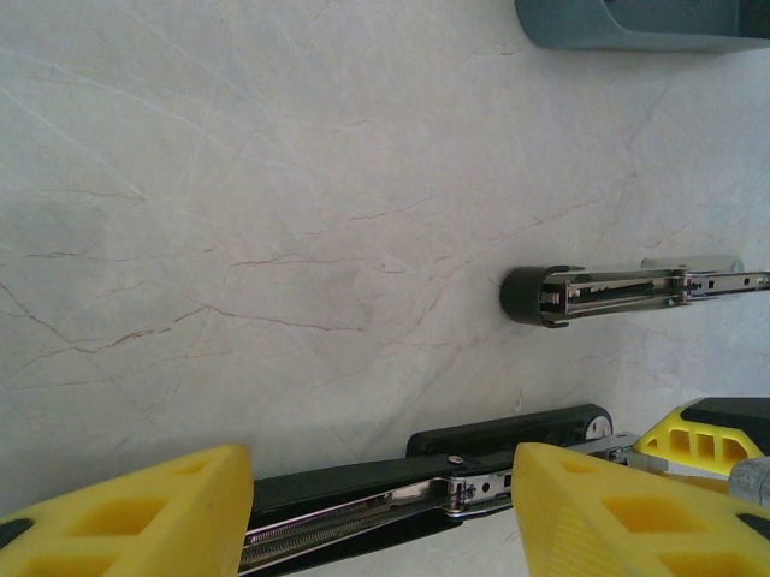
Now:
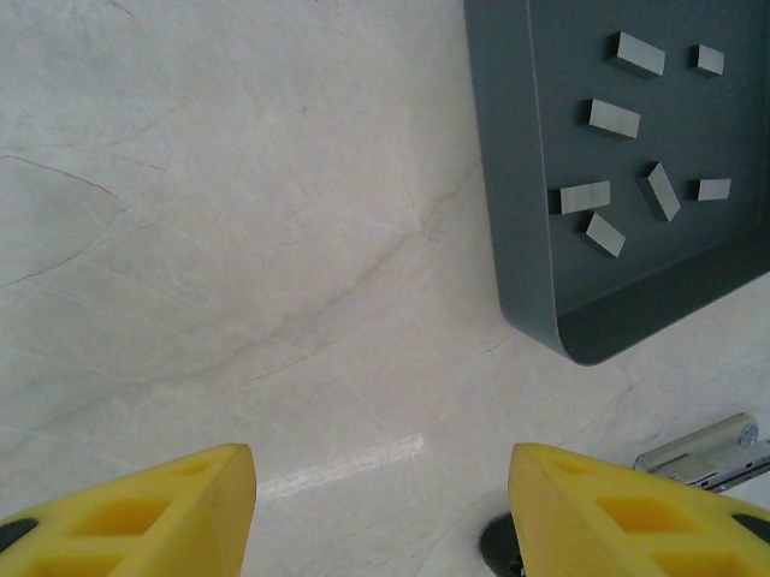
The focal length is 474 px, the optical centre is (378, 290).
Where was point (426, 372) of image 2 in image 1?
[443, 45]
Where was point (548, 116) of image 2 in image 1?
out of view
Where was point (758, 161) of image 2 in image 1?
out of view
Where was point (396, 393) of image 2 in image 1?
[412, 55]
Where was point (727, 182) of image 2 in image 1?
out of view
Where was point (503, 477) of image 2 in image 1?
[521, 220]
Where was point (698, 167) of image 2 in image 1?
out of view
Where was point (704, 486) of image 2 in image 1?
[710, 288]
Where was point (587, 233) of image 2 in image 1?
out of view
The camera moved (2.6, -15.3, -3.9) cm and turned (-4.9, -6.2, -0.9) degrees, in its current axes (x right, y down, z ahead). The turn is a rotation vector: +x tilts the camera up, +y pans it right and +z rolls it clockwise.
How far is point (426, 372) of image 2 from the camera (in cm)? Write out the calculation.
Match in image 1: (443, 45)
Lens distortion: small
With the camera's turn undone = (443, 45) rotated by (4.9, 6.2, 0.9) degrees = (506, -14)
Disparity in y = -14 - 372 = -386 px
Pixels from centre = -14 - 290 = -304 px
Depth = (focal length * move down - pixels from centre * move ahead) / disparity = (474 * (-15.3) - (-304) * (-3.9)) / (-386) = (-7252.2 - 1185.6) / (-386) = -8437.8 / (-386) = 21.9 cm
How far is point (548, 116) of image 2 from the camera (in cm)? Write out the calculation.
Match in image 1: out of view, so can't triangulate
Depth by eye ~ 22.2 cm
